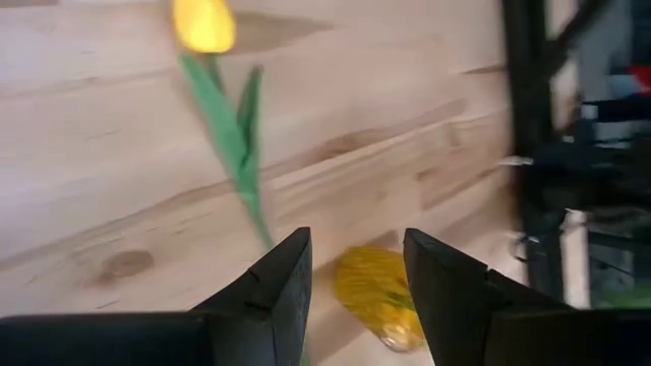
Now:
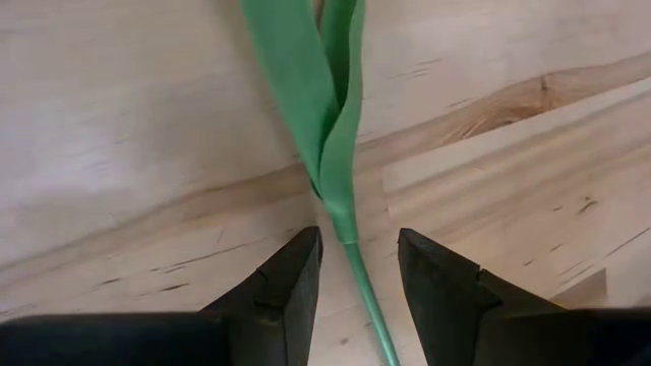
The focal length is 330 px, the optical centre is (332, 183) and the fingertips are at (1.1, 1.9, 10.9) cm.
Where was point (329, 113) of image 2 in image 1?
[243, 157]
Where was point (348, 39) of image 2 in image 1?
[251, 120]
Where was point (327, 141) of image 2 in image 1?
[243, 169]
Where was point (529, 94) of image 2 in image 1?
[341, 142]
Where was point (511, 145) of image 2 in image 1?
[334, 167]
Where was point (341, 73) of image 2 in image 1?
[249, 142]
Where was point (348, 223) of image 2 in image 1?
[254, 204]
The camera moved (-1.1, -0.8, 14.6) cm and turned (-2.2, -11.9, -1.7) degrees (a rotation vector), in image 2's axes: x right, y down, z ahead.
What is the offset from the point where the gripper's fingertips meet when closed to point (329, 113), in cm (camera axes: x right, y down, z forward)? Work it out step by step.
Same point in image 1: (243, 157)
Lens distortion: small
Without the rotation = (243, 157) rotated by (2.2, 11.9, 1.7) degrees = (314, 144)
Parallax in y = 144 - 113 = 31 px
Pixels from centre = 144 - 183 = -39 px
Depth = (focal length * move down - pixels from centre * move ahead) / parallax = (330 * (-0.8) - (-39) * 14.6) / 31 = (-264 - (-569.4)) / 31 = 305.4 / 31 = 9.9 cm
Right of the camera = (x - centre x) * depth / focal length = (329 - 332) * 9.9 / 330 = -0.1 cm
Down from the camera = (y - centre y) * depth / focal length = (113 - 183) * 9.9 / 330 = -2.1 cm
From the fingertips = (right, down, depth) - fingertips = (-0.1, -2.1, 9.9) - (1.1, 1.9, 10.9) = (-1.2, -4.0, -1.0) cm
Between the fingers? no
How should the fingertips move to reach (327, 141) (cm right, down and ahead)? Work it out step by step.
Same point in image 1: (243, 169)
Lens distortion: small, but the parallax is too slight for a reliable depth
Depth by eye ≈ 9.3 cm
Right of the camera = (x - centre x) * depth / focal length = (327 - 332) * 9.3 / 330 = -0.1 cm
Down from the camera = (y - centre y) * depth / focal length = (141 - 183) * 9.3 / 330 = -1.2 cm
From the fingertips = (right, down, depth) - fingertips = (-0.1, -1.2, 9.3) - (1.1, 1.9, 10.9) = (-1.2, -3.1, -1.6) cm
Between the fingers? no
